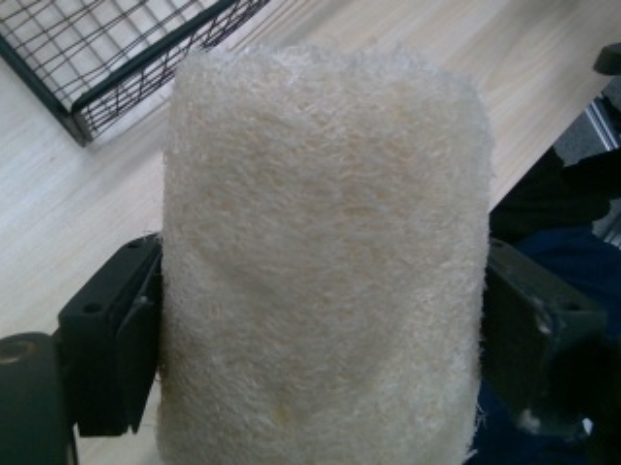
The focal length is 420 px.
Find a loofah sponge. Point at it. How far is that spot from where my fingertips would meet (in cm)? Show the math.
Where the fingertips would meet: pixel (305, 260), depth ≈ 11.4 cm
Loofah sponge: pixel (328, 155), depth ≈ 6.4 cm
Ahead = object depth - fingertip depth = 6.4 - 11.4 = -5.0 cm
Right of the fingertips ≈ -0.1 cm
Down from the fingertips ≈ -1.9 cm
Distance = √(ahead² + right² + down²) = √((-5.0)² + (-0.1)² + (-1.9)²) = 5.3 cm
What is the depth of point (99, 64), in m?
0.218
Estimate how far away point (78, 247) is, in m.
0.221
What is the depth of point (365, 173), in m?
0.065
